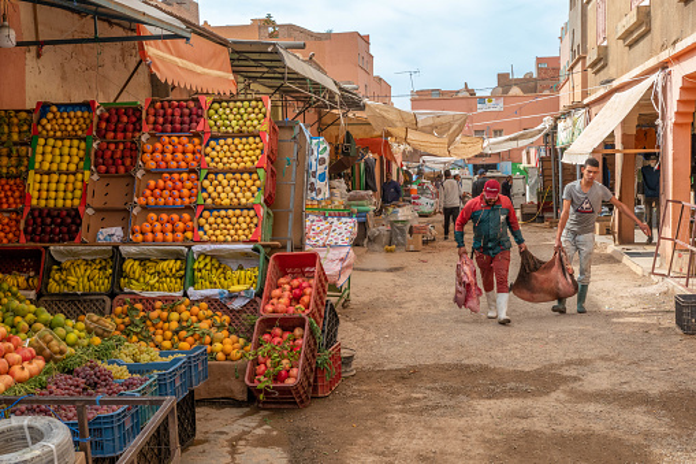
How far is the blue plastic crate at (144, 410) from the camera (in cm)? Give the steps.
Opposite edges: (140, 375), (140, 427)
Physical span ≈ 30.9 cm
Span in the image = 427 - 375 = 52 px
Focal length ≈ 710 px
Depth = focal length · physical span / span in the image = 710 · 30.9 / 52 = 421.9 cm
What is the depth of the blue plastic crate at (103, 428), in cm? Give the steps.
Opposite edges: (74, 443), (141, 424)
Physical span ≈ 35.7 cm
Span in the image = √((141 - 74)² + (443 - 424)²) = 70 px
Depth = focal length · physical span / span in the image = 710 · 35.7 / 70 = 362.1 cm
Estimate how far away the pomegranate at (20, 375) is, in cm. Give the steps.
Opposite edges: (8, 373), (29, 373)
Physical span ≈ 13.0 cm
Span in the image = 29 - 8 = 21 px
Depth = focal length · physical span / span in the image = 710 · 13.0 / 21 = 439.5 cm
